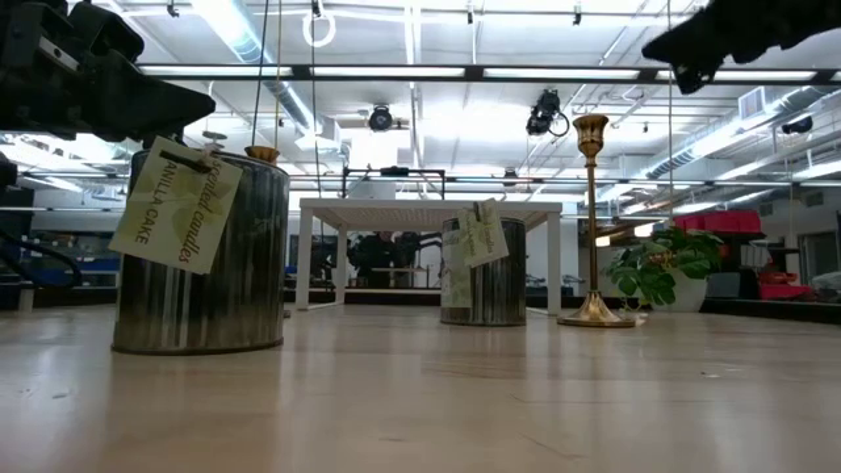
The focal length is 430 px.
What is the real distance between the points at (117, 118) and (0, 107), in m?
0.102
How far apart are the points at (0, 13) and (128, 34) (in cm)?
9.2
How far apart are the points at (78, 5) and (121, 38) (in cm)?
3.6
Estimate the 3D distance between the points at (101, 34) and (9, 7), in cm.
7.7
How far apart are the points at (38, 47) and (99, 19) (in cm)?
9.9
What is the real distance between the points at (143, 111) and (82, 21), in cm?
10.0
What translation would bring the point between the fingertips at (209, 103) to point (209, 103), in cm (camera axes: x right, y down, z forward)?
-0.2, -0.1, 0.4
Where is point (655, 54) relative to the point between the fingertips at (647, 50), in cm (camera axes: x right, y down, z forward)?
0.4, 0.6, -0.5
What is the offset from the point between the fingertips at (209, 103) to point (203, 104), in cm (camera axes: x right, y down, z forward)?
-0.2, 0.4, -0.8
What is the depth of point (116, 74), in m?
0.354
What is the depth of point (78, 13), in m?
0.370
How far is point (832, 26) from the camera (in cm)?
38.3
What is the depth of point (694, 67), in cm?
40.8
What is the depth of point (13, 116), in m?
0.364
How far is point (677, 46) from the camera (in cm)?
38.1
